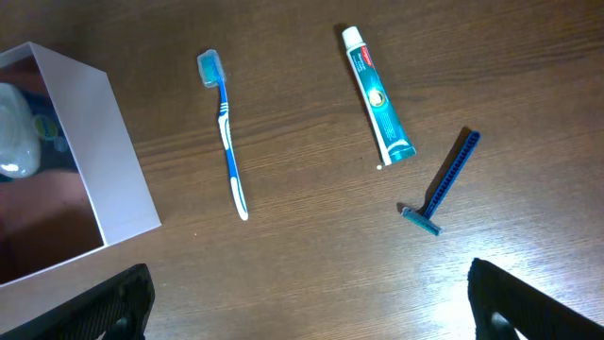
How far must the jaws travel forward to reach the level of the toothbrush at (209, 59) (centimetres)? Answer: 28.2
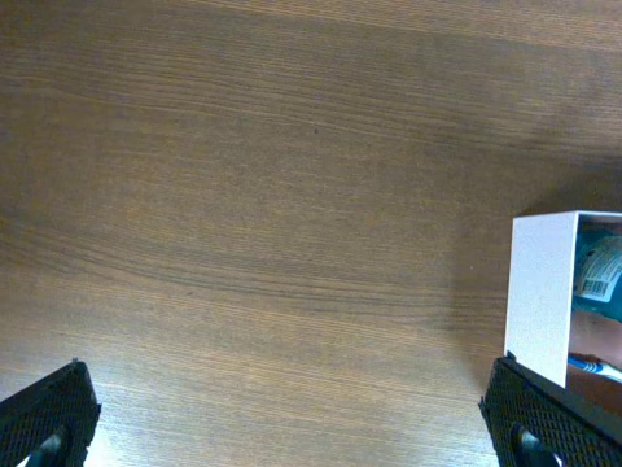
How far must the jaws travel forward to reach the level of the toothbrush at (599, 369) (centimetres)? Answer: 21.4
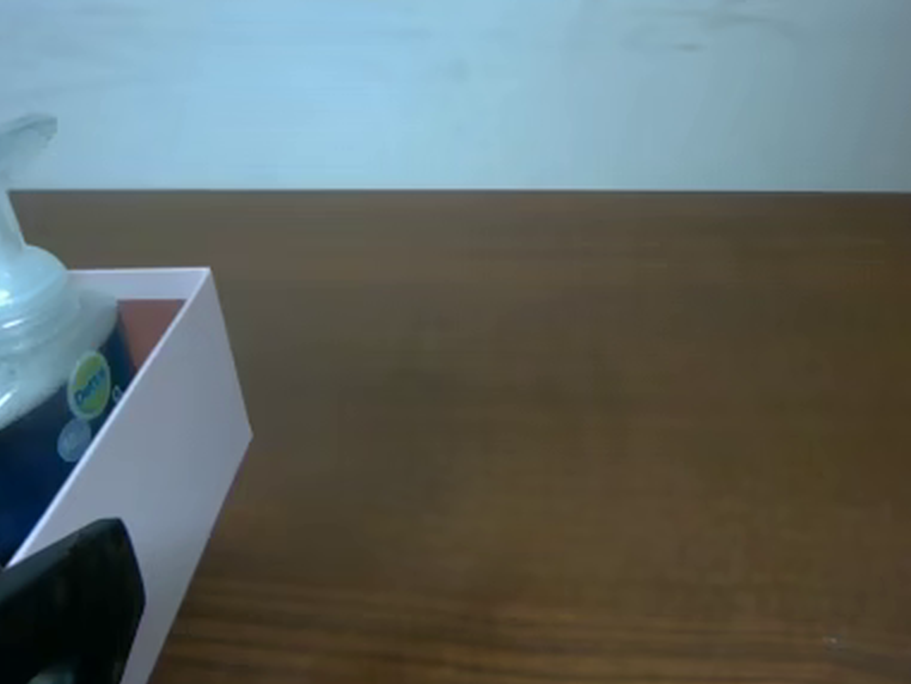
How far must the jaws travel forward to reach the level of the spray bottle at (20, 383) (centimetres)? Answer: 13.8
